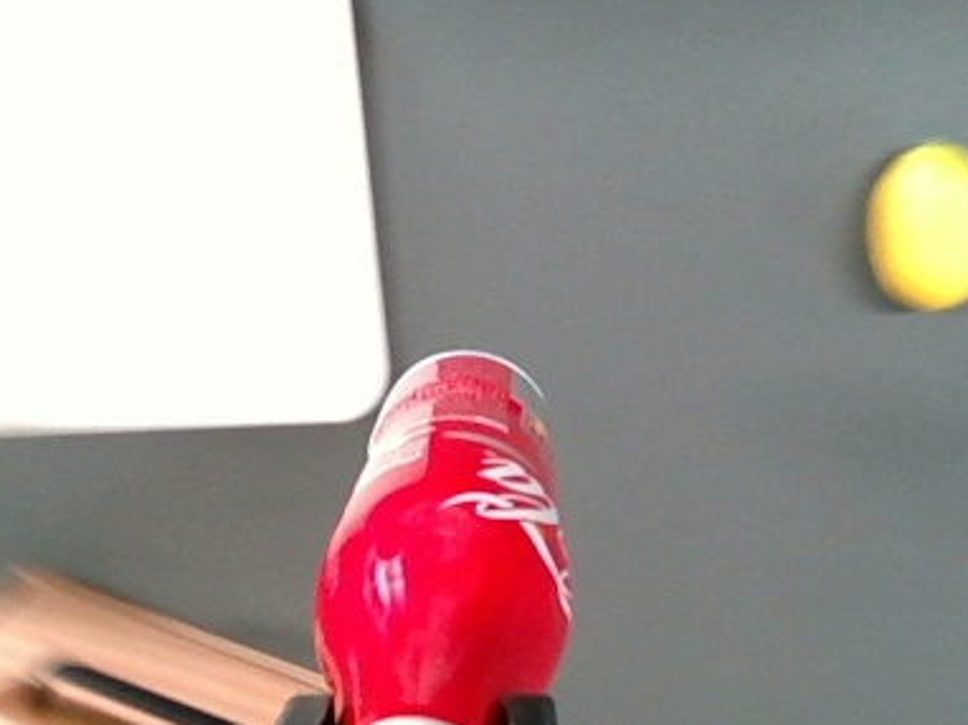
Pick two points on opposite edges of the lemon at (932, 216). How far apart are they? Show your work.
Physical size ~ 8.8 cm
Edges: (932, 140), (932, 313)
Size in the image = 313 - 140 = 173 px
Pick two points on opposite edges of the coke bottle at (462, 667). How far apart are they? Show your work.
Physical size ~ 3.9 cm
Edges: (323, 665), (556, 670)
Size in the image = sqrt((556 - 323)**2 + (670 - 665)**2) = 233 px
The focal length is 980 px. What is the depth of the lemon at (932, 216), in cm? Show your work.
Depth = focal length * physical size / size in the image = 980 * 8.8 / 173 = 49.8 cm
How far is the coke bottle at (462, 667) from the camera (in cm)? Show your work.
Depth = focal length * physical size / size in the image = 980 * 3.9 / 233 = 16.4 cm
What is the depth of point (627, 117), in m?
0.520
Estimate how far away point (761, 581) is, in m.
0.584
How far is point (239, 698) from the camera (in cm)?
59.2
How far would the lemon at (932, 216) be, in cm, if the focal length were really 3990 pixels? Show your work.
Depth = focal length * physical size / size in the image = 3990 * 8.8 / 173 = 203.0 cm
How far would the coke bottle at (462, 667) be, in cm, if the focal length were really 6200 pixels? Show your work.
Depth = focal length * physical size / size in the image = 6200 * 3.9 / 233 = 103.8 cm
